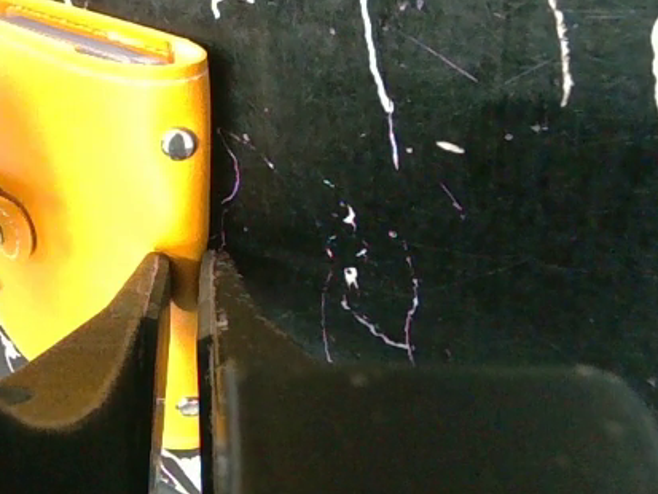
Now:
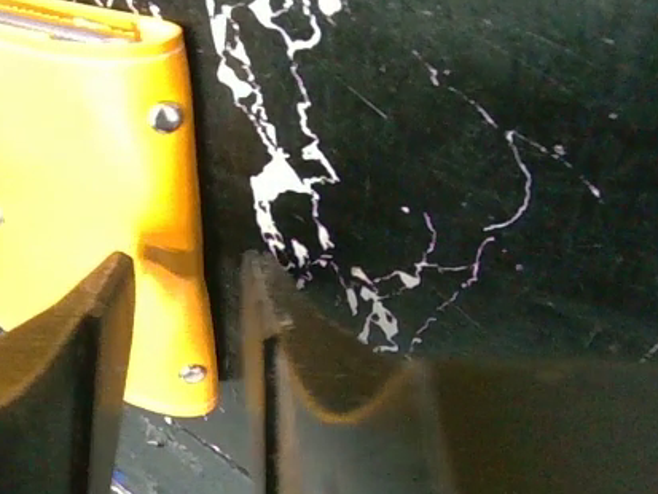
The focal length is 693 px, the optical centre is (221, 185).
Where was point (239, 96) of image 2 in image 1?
hidden
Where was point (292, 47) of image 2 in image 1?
hidden
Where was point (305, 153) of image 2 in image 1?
hidden
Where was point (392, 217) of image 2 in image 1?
moved
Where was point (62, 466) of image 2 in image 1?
on the gripper
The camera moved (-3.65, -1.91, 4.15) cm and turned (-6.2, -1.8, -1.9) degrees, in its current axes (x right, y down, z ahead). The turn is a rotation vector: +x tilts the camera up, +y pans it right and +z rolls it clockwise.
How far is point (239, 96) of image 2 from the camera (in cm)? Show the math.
Same point in image 1: hidden, so can't triangulate
Depth by eye ≈ 13.2 cm
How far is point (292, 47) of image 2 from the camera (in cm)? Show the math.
Same point in image 1: hidden, so can't triangulate
Depth by eye ≈ 11.7 cm
